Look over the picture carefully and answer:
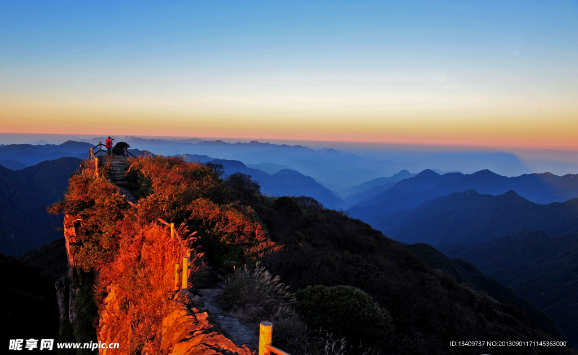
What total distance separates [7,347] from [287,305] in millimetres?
28677

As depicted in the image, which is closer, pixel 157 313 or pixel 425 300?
pixel 157 313

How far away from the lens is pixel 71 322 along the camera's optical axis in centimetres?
1062

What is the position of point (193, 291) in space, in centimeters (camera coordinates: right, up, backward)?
(-217, -259, -648)

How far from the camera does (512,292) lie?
128 feet

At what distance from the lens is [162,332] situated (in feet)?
16.4

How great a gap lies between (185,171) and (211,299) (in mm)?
9829

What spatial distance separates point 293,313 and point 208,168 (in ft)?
37.9

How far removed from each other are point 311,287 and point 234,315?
7.02 ft

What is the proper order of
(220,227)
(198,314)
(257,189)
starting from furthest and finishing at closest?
(257,189) > (220,227) > (198,314)

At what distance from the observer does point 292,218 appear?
2216 centimetres

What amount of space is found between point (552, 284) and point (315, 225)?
257 ft

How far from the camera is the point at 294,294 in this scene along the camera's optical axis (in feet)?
22.5

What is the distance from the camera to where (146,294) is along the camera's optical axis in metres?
6.01

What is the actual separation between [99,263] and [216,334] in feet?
23.1

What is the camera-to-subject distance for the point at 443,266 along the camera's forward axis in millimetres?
38500

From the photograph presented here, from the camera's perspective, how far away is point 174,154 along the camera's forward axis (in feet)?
64.0

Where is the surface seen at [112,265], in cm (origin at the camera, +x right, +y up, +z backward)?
(-501, -251, -813)

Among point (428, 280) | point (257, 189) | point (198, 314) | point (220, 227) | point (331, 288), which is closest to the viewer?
point (198, 314)

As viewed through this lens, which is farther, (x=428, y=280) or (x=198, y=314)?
(x=428, y=280)

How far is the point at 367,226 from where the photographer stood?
29.6m

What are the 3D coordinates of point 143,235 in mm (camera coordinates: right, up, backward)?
(-4022, -1617, -7922)

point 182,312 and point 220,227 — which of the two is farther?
point 220,227
